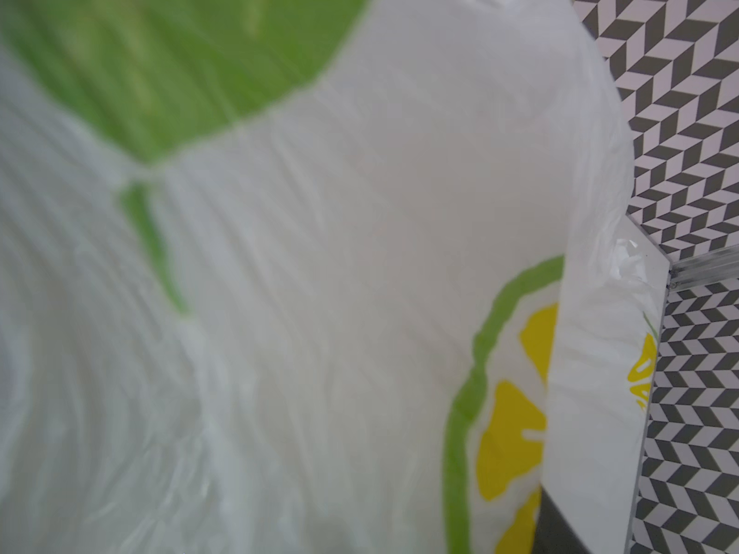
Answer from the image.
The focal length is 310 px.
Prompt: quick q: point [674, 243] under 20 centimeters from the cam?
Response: no

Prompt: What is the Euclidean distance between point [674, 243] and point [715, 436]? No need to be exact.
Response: 24 centimeters

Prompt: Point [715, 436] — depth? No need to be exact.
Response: 29 centimeters

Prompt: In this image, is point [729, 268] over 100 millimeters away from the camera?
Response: yes

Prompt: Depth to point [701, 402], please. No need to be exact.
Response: 32 centimeters

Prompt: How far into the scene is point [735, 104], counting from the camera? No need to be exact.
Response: 27 centimeters

